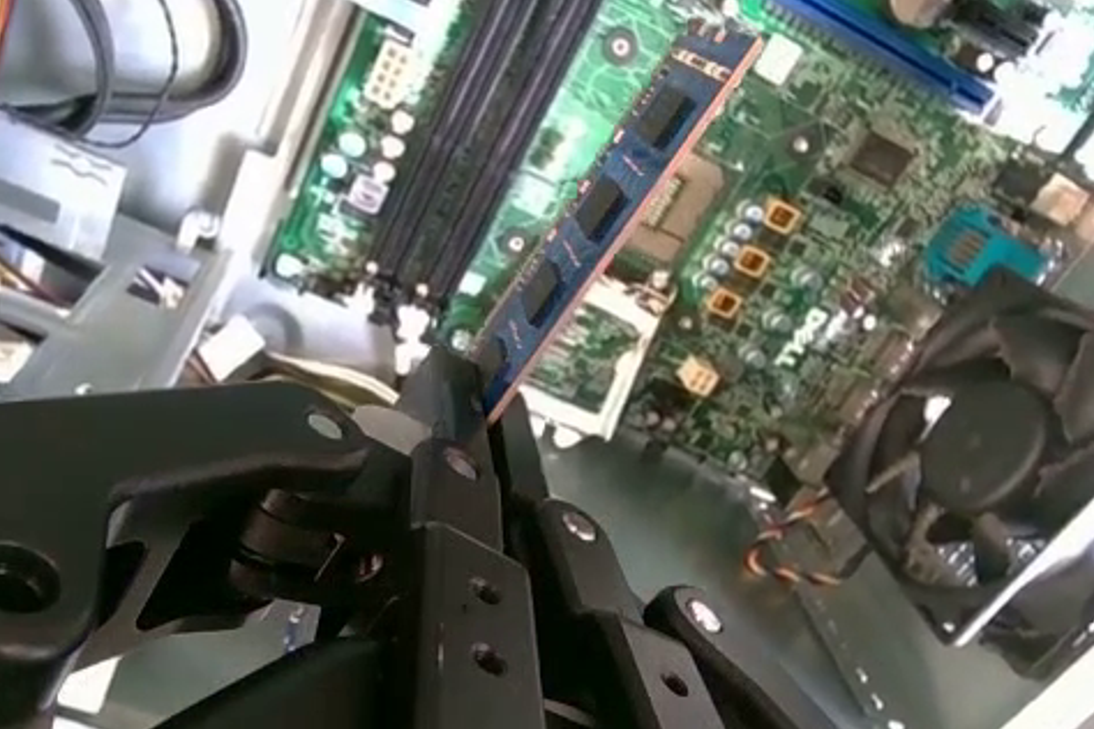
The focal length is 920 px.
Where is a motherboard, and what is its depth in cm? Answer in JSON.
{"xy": [949, 28], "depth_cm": 30.5}
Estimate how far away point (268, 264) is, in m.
0.34
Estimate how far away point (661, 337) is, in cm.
35.9
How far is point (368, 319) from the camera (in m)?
0.33
